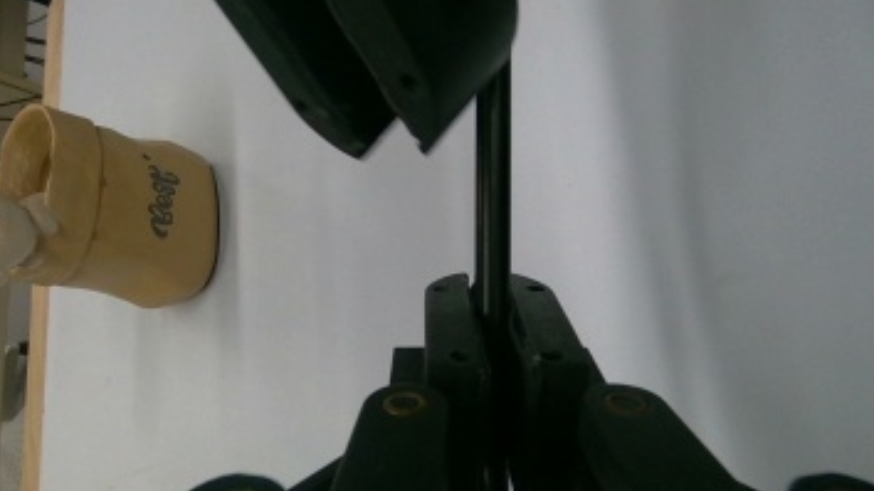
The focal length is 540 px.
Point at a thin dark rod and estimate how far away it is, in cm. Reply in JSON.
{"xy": [495, 178], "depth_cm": 8.0}
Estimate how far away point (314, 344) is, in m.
0.227
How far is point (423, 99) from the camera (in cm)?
6.4
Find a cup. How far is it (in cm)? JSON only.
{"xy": [109, 208], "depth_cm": 22.8}
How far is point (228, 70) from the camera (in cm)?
28.4
